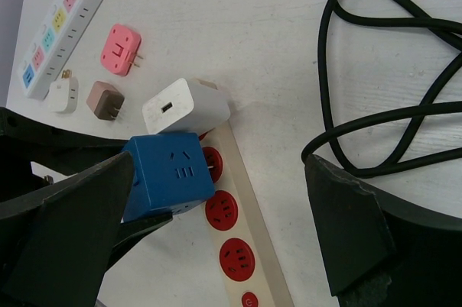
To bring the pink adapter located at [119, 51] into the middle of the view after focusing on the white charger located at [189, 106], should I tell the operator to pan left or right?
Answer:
Left.
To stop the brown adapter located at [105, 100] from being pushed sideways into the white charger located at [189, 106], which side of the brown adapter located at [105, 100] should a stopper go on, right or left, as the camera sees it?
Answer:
Right.
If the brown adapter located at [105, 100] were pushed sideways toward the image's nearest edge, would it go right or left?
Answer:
Left.
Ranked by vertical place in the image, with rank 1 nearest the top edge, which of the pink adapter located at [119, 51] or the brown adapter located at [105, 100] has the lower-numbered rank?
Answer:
The pink adapter.
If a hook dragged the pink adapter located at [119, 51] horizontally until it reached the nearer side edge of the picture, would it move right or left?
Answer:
Left.
